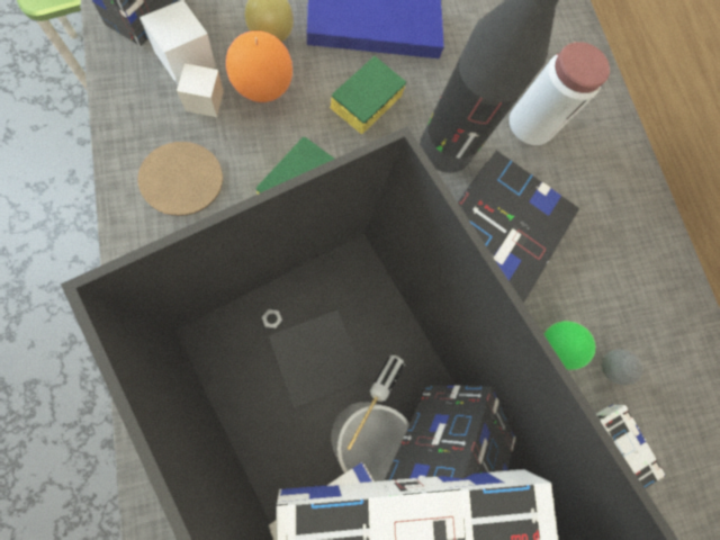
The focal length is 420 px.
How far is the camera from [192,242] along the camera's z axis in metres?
0.292

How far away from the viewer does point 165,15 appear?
511 millimetres

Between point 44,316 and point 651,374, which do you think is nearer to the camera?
point 651,374

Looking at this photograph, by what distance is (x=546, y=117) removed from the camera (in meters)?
0.540

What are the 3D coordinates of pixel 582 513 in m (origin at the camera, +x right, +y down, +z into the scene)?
(0.190, 0.208, 0.361)

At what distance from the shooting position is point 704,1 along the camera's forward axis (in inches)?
20.66

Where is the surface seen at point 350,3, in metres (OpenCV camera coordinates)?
(-0.013, -0.375, 0.595)

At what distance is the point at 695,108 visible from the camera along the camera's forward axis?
1.830 ft

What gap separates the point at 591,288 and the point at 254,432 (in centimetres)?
45.5

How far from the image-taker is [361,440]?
18.19 inches

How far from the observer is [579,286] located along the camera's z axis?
21.81 inches

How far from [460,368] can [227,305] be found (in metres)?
0.270

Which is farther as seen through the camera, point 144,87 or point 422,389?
point 144,87

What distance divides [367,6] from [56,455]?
139.7cm

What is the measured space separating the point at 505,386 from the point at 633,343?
0.279 meters

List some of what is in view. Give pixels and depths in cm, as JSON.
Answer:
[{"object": "sponge", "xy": [367, 95], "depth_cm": 55.2}, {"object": "cube", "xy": [178, 38], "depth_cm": 50.5}, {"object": "screwdriver", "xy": [381, 387], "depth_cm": 39.8}, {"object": "coaster", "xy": [180, 178], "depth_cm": 51.5}]

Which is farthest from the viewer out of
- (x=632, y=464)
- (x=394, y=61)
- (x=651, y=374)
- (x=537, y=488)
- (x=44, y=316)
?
(x=44, y=316)

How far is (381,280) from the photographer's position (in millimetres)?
517
